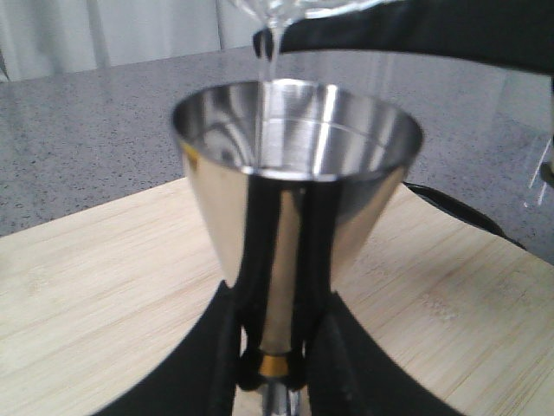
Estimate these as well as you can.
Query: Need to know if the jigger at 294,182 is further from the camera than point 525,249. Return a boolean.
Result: False
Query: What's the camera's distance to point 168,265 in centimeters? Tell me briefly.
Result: Approximately 24.2 cm.
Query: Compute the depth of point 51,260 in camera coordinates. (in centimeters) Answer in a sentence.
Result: The depth is 24.0 cm.
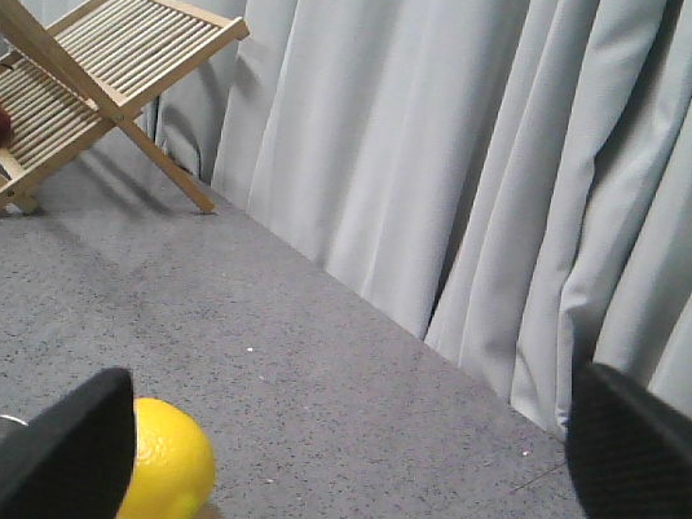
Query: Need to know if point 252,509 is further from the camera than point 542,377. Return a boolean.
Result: False
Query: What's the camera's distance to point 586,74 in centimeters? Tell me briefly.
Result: Approximately 51.1 cm.
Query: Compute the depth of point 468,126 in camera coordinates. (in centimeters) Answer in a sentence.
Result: The depth is 64.5 cm.
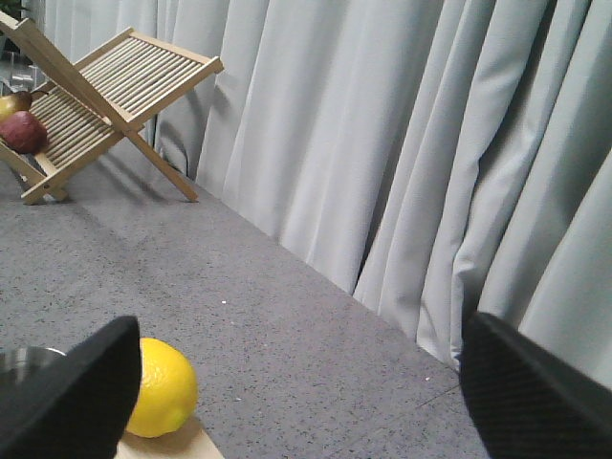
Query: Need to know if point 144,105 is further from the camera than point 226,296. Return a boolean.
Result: True
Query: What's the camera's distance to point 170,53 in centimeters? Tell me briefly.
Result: Approximately 93.5 cm.
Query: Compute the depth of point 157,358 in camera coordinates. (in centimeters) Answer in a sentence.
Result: The depth is 35.5 cm.
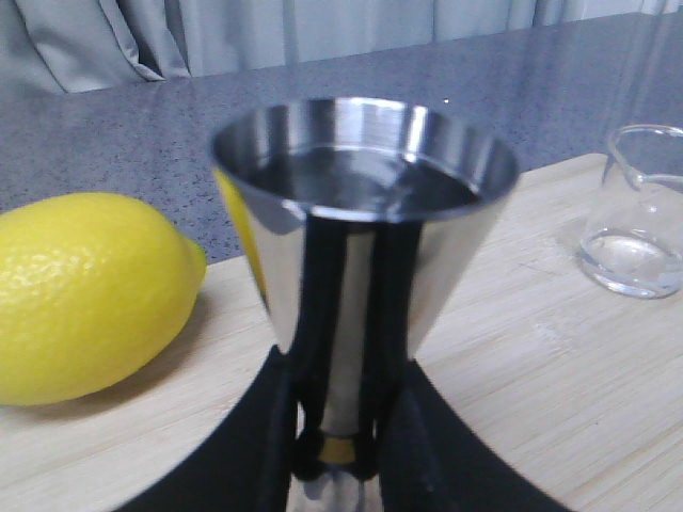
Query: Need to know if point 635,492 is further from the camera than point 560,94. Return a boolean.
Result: False
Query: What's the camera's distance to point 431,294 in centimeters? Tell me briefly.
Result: Approximately 7.4 cm.
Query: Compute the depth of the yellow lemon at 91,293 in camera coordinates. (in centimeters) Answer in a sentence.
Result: The depth is 15.5 cm.
